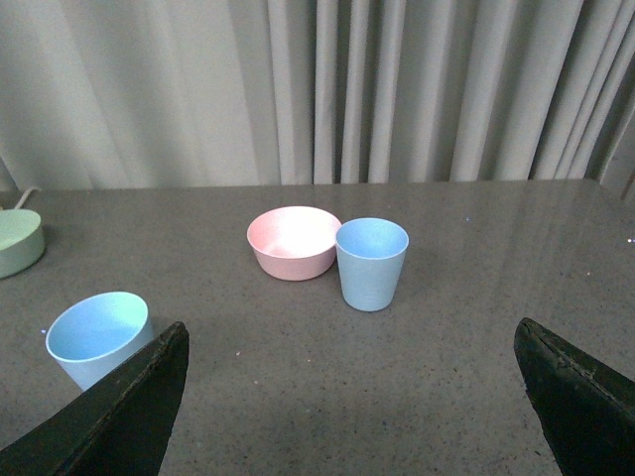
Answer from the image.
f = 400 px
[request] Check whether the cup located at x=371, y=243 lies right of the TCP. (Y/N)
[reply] Y
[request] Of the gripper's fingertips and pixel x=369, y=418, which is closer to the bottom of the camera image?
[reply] Pixel x=369, y=418 is closer to the bottom edge than the gripper's fingertips.
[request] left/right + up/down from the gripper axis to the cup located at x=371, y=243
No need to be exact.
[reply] Move 5 cm right and 16 cm down.
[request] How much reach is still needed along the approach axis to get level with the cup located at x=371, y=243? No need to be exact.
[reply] About 32 cm along the axis.
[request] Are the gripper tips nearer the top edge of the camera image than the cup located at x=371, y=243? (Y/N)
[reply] N.
